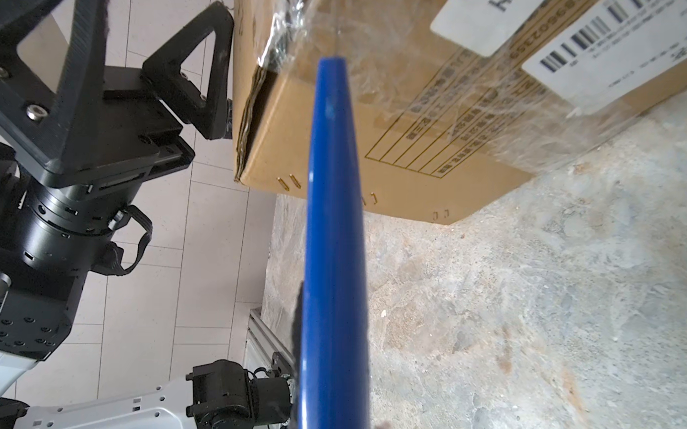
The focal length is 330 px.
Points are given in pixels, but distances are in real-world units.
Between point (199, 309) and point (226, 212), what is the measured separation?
21.1 centimetres

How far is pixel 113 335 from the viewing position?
63.5 cm

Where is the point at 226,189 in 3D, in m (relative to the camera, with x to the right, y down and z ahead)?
(-0.258, -0.046, 0.731)

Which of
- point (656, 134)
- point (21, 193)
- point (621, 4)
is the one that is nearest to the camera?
point (621, 4)

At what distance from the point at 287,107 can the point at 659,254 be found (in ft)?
0.625

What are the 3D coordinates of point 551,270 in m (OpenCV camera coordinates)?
(0.128, 0.034, 0.211)

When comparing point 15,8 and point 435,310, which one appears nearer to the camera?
point 15,8

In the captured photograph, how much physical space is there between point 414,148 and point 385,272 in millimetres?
190

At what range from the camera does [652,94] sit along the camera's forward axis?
172 mm

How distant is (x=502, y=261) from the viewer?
240 millimetres

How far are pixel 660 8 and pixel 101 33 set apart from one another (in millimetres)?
207

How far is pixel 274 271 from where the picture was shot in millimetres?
663

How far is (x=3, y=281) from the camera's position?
22.2 centimetres

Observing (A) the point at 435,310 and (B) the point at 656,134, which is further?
(A) the point at 435,310

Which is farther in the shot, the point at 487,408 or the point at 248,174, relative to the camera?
the point at 487,408

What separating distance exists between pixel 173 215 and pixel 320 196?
27.88 inches

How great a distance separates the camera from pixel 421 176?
212 mm

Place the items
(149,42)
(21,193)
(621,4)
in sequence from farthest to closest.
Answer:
(149,42), (21,193), (621,4)

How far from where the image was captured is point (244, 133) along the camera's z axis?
173 millimetres

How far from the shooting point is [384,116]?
162 mm

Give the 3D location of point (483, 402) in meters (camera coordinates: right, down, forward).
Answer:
(0.100, 0.127, 0.229)

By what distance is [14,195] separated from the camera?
222 mm

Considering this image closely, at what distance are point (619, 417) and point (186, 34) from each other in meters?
0.328
